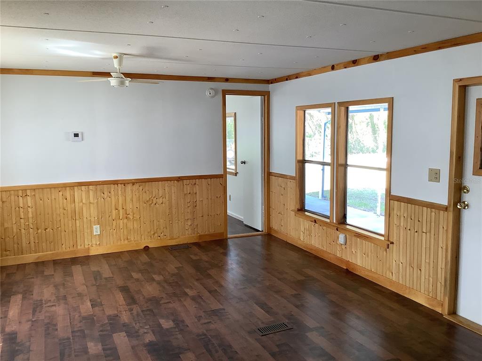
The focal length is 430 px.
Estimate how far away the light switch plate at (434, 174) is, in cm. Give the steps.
Edges: (434, 168), (434, 182)
True size ~ 12.0 cm
Apparent size = 182 - 168 = 14 px
Depth = focal length * true size / apparent size = 430 * 12.0 / 14 = 368.6 cm
